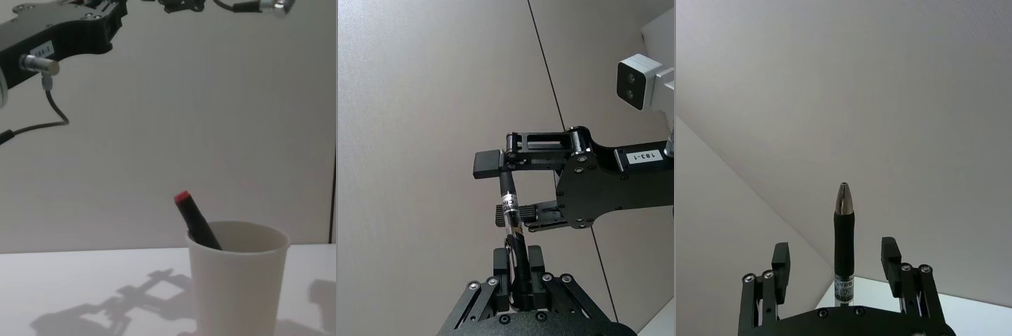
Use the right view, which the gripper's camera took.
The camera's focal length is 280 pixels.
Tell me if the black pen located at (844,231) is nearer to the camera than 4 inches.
no
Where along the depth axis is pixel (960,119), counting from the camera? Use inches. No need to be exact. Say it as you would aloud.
ten inches
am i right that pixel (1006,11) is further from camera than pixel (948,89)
no
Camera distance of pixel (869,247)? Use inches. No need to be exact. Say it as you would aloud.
twenty-five inches
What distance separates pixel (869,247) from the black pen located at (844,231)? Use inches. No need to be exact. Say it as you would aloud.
twenty inches
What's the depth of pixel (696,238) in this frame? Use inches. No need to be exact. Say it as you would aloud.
twenty-eight inches
